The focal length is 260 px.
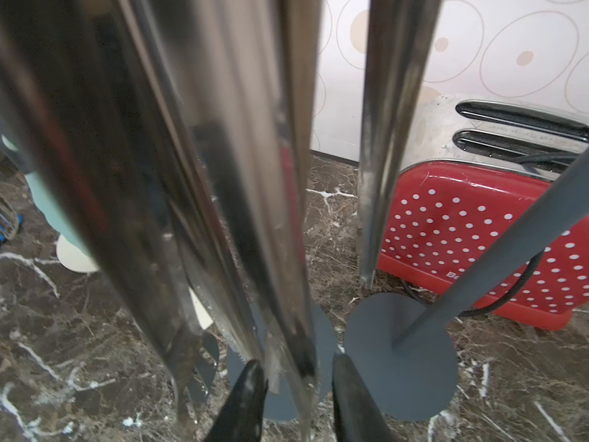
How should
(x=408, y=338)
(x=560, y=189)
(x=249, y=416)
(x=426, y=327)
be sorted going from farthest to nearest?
1. (x=408, y=338)
2. (x=426, y=327)
3. (x=560, y=189)
4. (x=249, y=416)

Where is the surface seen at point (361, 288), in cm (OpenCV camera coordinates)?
(9.8, 9.1, 38.6)

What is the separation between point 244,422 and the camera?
2.68 inches

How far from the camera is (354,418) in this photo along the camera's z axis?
0.07m

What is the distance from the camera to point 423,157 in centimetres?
27.9

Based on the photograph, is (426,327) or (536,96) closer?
(426,327)

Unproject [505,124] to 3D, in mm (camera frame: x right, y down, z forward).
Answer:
(230, -98, 285)

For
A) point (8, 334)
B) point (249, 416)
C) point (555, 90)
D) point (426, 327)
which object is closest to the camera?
point (249, 416)

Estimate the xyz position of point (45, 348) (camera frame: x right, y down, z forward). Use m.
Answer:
(-0.315, 0.151, 0.339)

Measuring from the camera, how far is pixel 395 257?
36.6 centimetres

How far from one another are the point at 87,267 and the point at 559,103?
740 mm

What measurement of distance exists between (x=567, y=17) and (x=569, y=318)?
352 mm

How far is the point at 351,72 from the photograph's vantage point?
46.9 centimetres

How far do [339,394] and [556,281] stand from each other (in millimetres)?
340

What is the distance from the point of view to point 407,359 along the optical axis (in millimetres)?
326

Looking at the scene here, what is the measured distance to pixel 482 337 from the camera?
34.5cm

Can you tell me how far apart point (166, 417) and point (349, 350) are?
221 mm

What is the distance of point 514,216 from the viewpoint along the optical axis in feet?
0.82

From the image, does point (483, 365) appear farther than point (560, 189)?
Yes

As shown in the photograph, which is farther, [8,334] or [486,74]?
[486,74]

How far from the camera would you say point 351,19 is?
413 millimetres

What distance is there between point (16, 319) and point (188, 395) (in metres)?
0.27

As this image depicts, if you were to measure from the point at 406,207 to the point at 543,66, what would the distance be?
0.972ft
